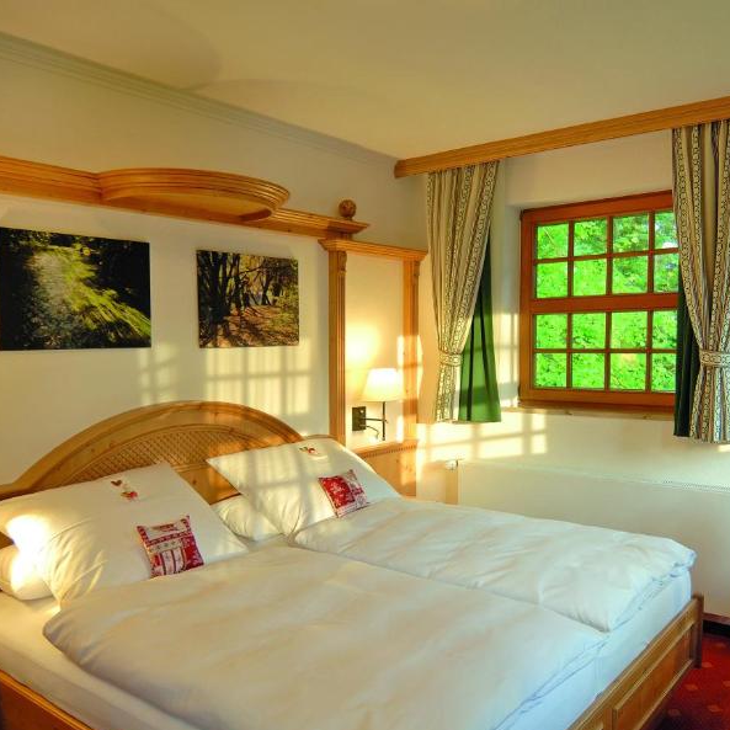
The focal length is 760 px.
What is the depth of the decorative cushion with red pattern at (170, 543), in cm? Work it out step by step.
Opposite edges: (163, 523), (178, 573)
Actual span ≈ 19.0 cm
Apparent span = sqrt((178 - 163)^2 + (573 - 523)^2) = 52 px
Distance = focal length * actual span / apparent span = 760 * 19.0 / 52 = 277.7 cm
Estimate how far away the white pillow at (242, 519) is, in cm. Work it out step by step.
Opposite edges: (223, 499), (266, 542)
Actual span ≈ 25.7 cm
Apparent span = sqrt((266 - 223)^2 + (542 - 499)^2) = 61 px
Distance = focal length * actual span / apparent span = 760 * 25.7 / 61 = 320.2 cm
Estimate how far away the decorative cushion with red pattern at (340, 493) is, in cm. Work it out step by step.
Opposite edges: (335, 474), (354, 511)
Actual span ≈ 19.4 cm
Apparent span = sqrt((354 - 335)^2 + (511 - 474)^2) = 42 px
Distance = focal length * actual span / apparent span = 760 * 19.4 / 42 = 351.0 cm
